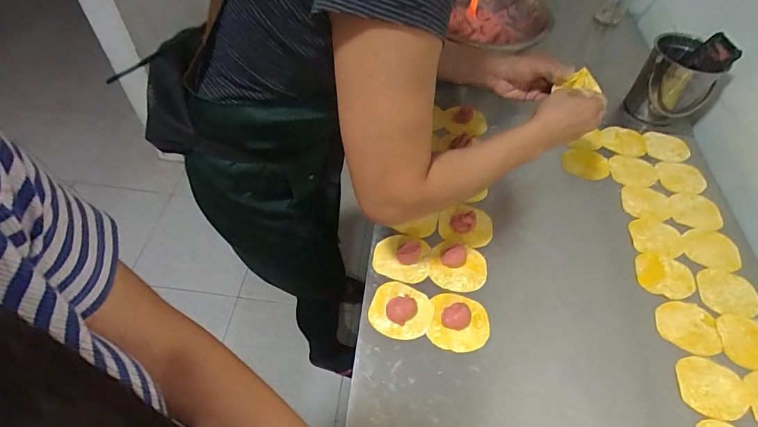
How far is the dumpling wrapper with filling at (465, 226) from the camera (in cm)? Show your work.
Opposite edges: (437, 227), (493, 227)
Physical span ~ 8.8 cm
Apparent span = 493 - 437 = 56 px
Focal length ~ 410 px
Distance from the camera = focal length * physical span / apparent span = 410 * 8.8 / 56 = 64.4 cm
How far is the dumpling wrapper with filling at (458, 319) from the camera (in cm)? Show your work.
Opposite edges: (426, 332), (490, 332)
Physical span ~ 8.7 cm
Apparent span = 490 - 426 = 64 px
Distance from the camera = focal length * physical span / apparent span = 410 * 8.7 / 64 = 55.7 cm
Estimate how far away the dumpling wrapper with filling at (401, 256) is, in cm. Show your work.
Opposite edges: (371, 259), (429, 259)
Physical span ~ 8.5 cm
Apparent span = 429 - 371 = 58 px
Distance from the camera = focal length * physical span / apparent span = 410 * 8.5 / 58 = 60.1 cm
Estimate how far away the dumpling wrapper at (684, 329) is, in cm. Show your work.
Opposite edges: (654, 312), (722, 346)
Physical span ~ 10.7 cm
Apparent span = sqrt((722 - 654)**2 + (346 - 312)**2) = 76 px
Distance from the camera = focal length * physical span / apparent span = 410 * 10.7 / 76 = 57.7 cm
